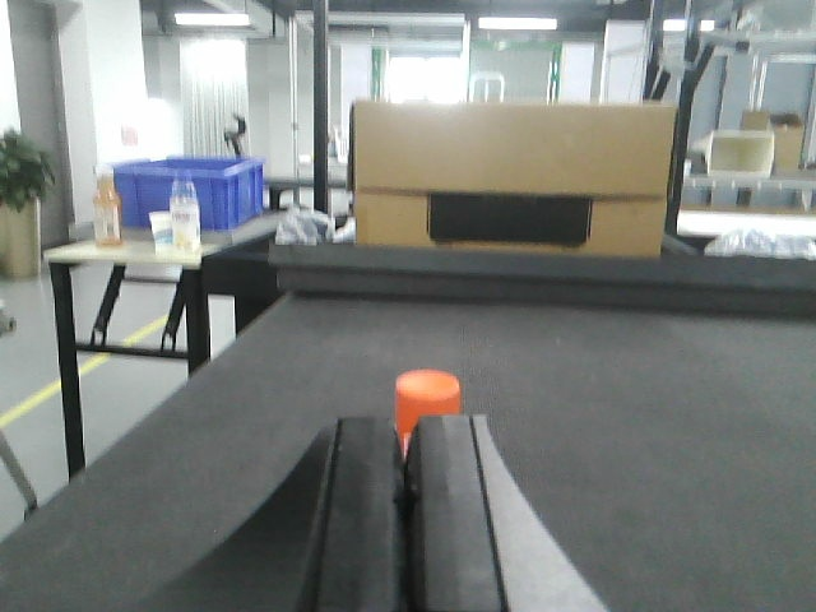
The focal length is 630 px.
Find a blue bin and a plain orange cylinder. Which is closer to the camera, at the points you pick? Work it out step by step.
Blue bin: pixel (227, 184), depth ≈ 155.1 cm
Plain orange cylinder: pixel (426, 392), depth ≈ 42.3 cm
Depths: 42.3 < 155.1
Answer: plain orange cylinder
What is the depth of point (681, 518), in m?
0.424
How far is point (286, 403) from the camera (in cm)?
59.5
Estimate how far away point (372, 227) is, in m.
0.946
